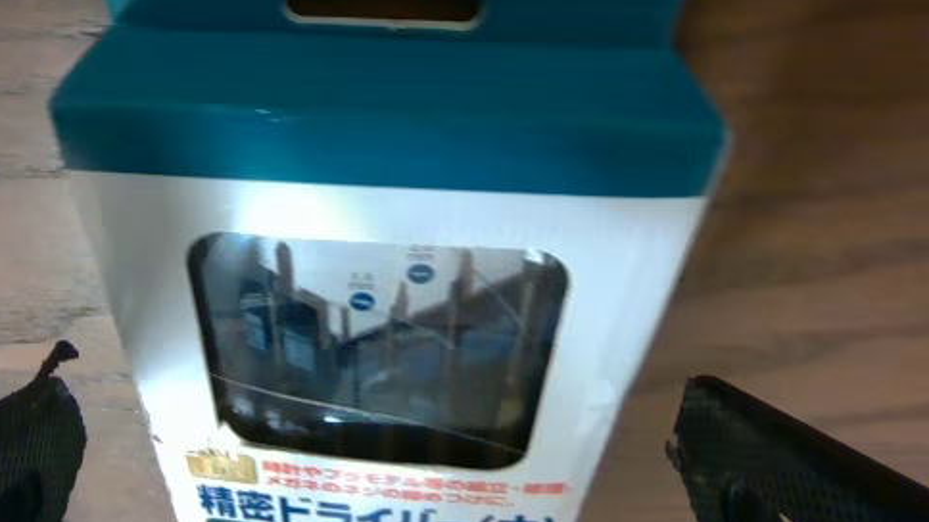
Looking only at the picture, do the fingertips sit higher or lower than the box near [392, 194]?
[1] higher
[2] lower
[2]
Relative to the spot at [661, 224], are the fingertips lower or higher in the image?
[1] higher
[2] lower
[2]
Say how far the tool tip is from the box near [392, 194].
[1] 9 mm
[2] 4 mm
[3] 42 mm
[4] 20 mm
[3]
